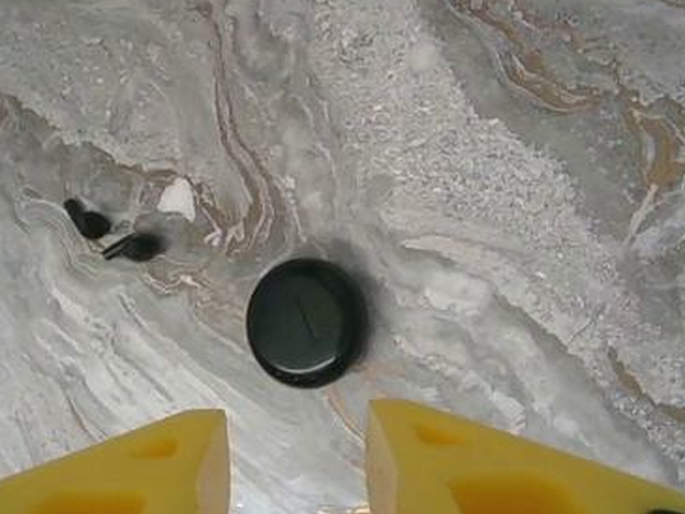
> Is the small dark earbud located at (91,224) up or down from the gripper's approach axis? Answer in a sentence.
Move down.
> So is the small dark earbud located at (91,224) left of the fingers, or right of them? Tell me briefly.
Easy: left.
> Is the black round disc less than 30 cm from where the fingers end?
yes
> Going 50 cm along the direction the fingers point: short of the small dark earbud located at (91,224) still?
no
